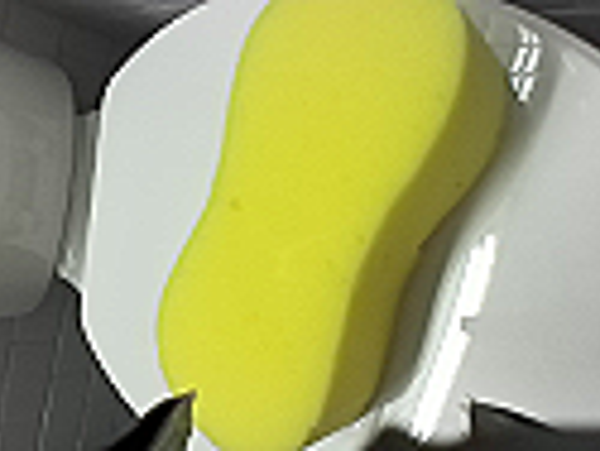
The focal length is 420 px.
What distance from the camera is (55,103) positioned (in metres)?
0.412

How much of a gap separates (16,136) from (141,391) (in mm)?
276

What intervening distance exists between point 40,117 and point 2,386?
52.3cm

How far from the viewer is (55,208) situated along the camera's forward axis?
0.416 m

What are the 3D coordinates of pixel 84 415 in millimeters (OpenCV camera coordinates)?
(-433, 381, 796)

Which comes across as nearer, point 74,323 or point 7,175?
point 7,175

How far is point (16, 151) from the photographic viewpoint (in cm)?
38.7

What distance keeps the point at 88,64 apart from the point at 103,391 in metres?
0.629

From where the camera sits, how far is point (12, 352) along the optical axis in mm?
660

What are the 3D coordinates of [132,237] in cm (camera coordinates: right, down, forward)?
(-17.4, 1.2, 41.9)

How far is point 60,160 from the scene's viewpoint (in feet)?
1.355

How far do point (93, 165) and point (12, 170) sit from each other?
7.8 centimetres

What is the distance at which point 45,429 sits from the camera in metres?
0.738

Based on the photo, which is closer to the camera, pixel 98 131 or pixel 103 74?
pixel 98 131

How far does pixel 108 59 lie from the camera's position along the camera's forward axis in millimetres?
679

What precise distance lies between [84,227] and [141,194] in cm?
8.7

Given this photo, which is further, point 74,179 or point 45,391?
point 45,391

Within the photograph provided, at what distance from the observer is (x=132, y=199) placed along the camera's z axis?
1.382ft

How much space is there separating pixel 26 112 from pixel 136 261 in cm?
18.4

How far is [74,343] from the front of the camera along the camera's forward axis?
747 mm

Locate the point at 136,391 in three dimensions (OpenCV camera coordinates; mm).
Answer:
(-152, 155, 376)
